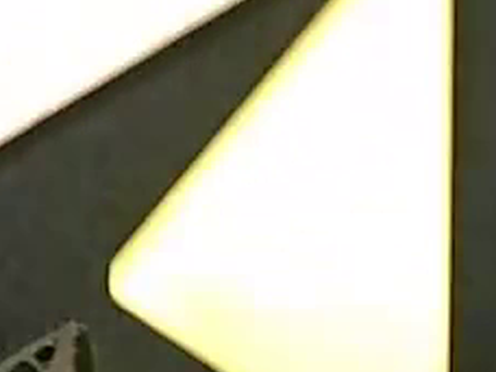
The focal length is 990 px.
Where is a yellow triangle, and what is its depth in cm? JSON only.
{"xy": [327, 242], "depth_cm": 15.2}
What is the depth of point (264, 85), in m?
0.140
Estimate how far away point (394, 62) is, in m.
0.139
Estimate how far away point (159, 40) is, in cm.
13.7
